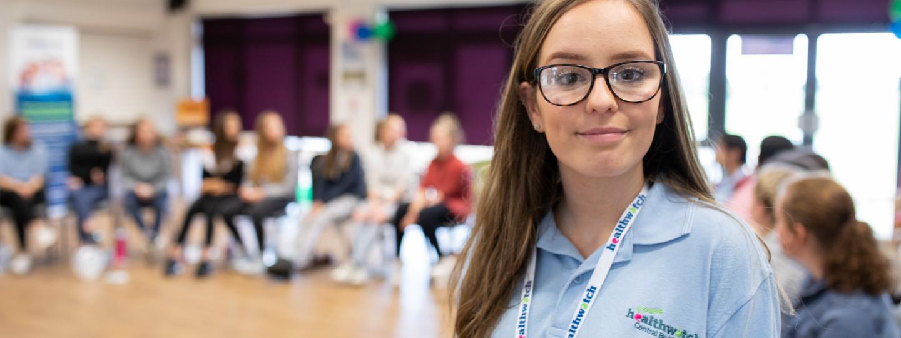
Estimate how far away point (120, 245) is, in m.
5.883
